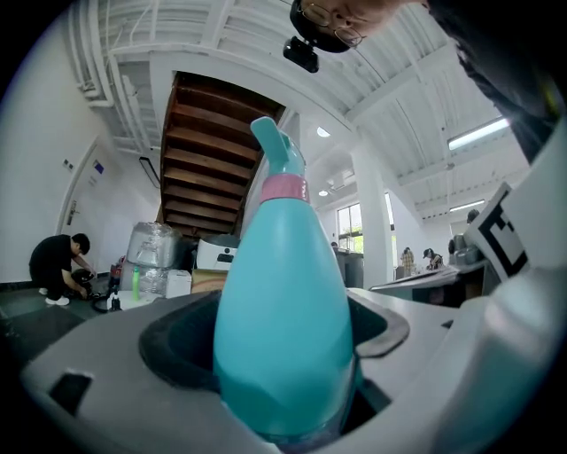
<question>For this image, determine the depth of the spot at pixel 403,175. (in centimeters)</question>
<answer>211.5 centimeters</answer>
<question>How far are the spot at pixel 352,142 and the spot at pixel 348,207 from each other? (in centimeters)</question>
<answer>646.8 centimeters</answer>
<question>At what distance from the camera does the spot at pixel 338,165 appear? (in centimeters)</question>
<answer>510.8 centimeters</answer>
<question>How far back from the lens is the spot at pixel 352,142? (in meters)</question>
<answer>1.417 meters</answer>
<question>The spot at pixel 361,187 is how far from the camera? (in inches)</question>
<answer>54.5 inches</answer>
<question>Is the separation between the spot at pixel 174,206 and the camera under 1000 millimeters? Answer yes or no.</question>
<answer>No</answer>
